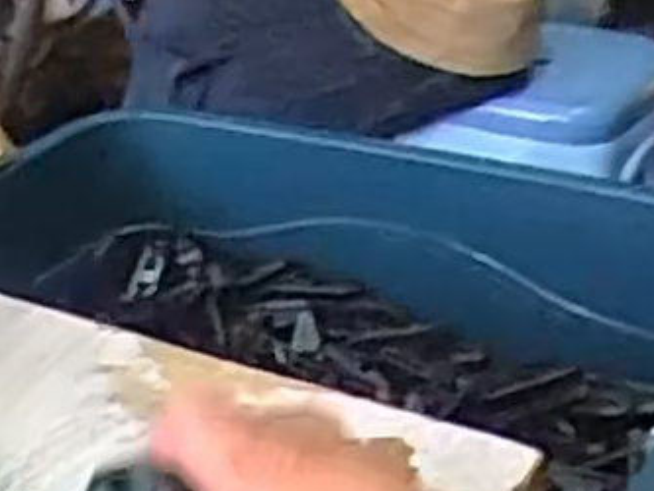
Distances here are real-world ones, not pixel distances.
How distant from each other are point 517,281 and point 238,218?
0.755 feet

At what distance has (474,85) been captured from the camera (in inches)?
62.63

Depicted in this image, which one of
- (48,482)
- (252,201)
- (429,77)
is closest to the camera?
(48,482)

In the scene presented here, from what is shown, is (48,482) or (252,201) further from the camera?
(252,201)

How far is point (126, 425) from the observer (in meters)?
0.59

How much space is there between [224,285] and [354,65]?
60.3cm

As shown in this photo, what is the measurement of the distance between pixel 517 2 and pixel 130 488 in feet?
3.89

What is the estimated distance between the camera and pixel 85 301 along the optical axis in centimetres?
104.0

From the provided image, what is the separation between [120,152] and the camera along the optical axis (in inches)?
40.33

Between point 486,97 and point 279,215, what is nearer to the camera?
point 279,215

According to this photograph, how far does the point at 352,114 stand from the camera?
1.60 meters

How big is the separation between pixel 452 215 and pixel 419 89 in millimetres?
642

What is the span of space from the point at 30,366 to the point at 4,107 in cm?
154.9

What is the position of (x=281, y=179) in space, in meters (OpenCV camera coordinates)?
(-0.036, -0.052, 1.018)

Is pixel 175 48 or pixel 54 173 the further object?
pixel 175 48

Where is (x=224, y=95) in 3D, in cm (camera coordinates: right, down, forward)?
(-12.8, -18.9, 160.1)

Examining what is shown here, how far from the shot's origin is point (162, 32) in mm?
1637

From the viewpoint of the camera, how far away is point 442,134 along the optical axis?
5.281 ft

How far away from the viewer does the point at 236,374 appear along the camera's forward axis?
2.029ft

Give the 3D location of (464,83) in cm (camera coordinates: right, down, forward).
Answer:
(16.8, -19.9, 158.6)

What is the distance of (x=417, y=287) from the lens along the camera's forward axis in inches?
38.76

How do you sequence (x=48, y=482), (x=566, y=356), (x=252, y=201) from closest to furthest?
(x=48, y=482) < (x=566, y=356) < (x=252, y=201)

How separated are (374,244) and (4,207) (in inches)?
11.42
